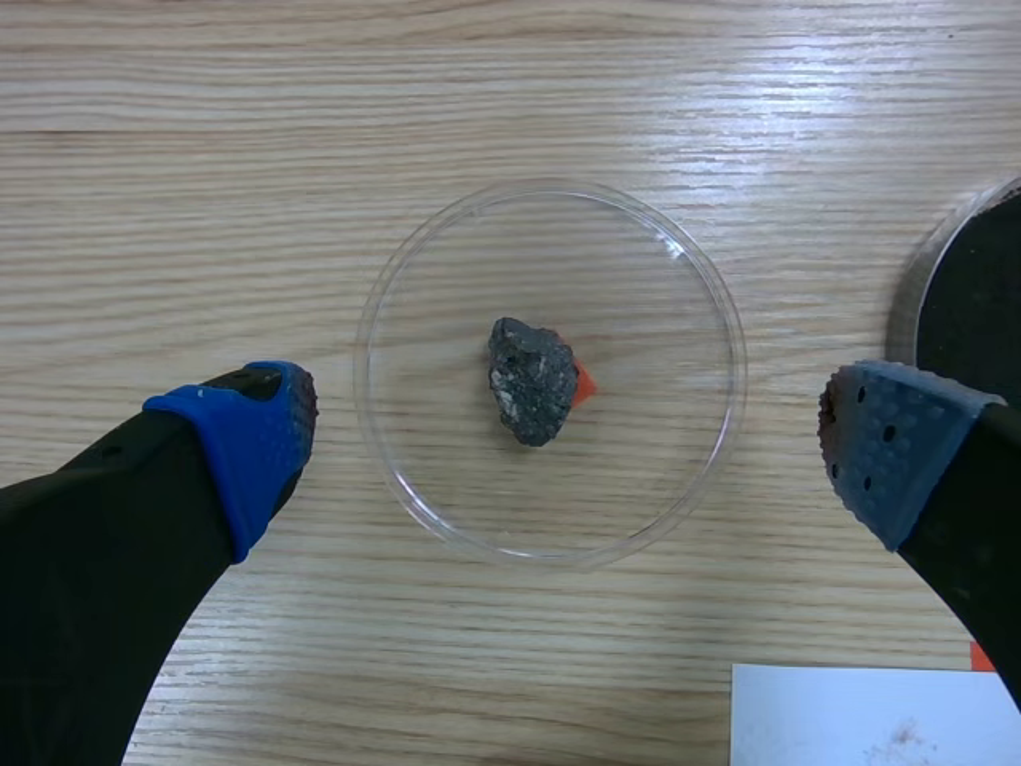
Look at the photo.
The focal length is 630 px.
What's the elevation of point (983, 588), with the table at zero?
about 7.3 cm

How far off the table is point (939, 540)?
about 6.7 cm

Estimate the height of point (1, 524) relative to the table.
about 10.4 cm

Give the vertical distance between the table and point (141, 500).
about 8.6 cm

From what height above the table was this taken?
about 15.5 cm

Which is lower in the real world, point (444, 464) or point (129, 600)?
point (444, 464)

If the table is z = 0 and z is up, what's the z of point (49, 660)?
about 9.9 cm

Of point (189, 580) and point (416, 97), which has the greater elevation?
point (189, 580)

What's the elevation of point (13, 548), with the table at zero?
about 10.3 cm

